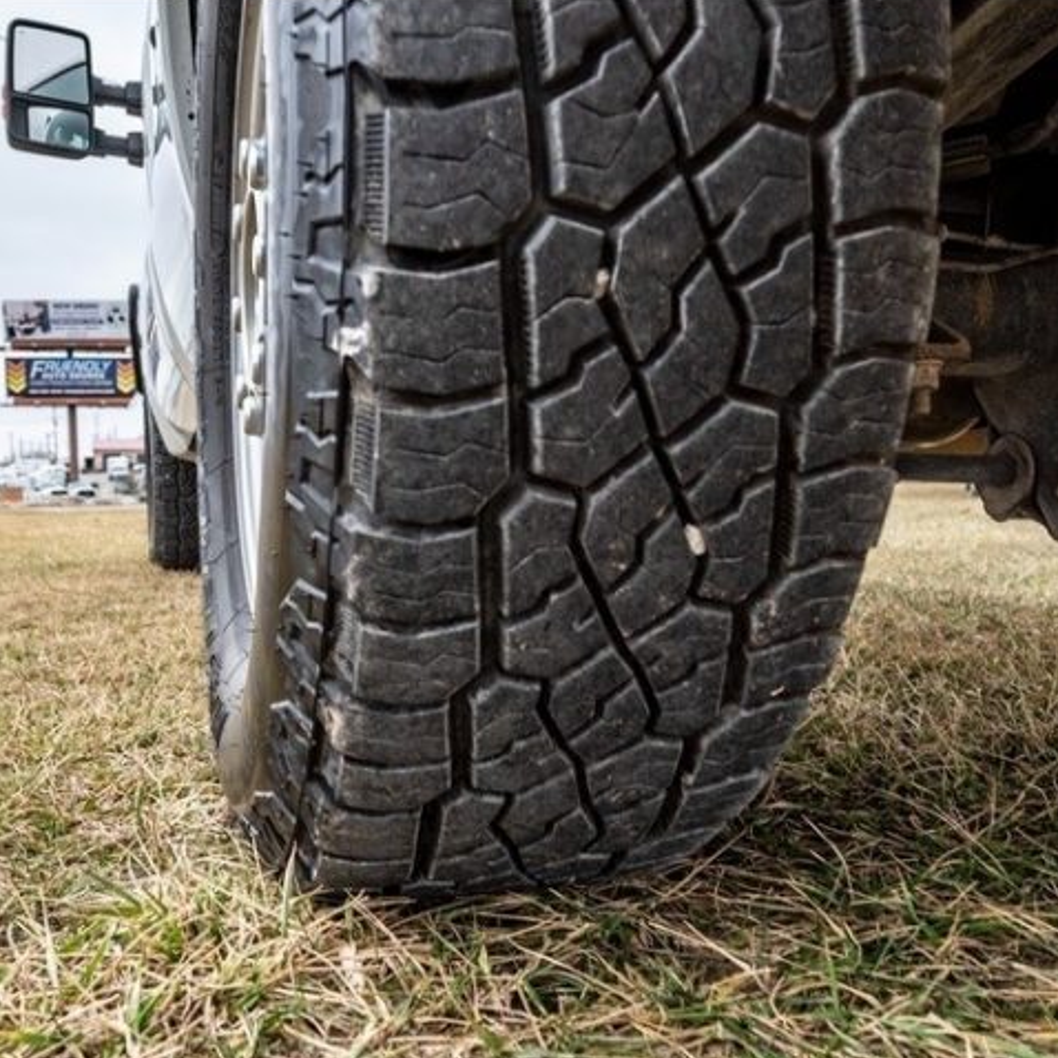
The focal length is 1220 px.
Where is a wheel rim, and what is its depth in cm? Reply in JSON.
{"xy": [251, 279], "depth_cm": 73.9}
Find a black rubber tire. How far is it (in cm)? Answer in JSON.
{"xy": [556, 417], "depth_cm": 51.1}
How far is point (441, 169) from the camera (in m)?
0.483
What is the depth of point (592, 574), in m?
0.539
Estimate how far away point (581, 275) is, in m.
0.498
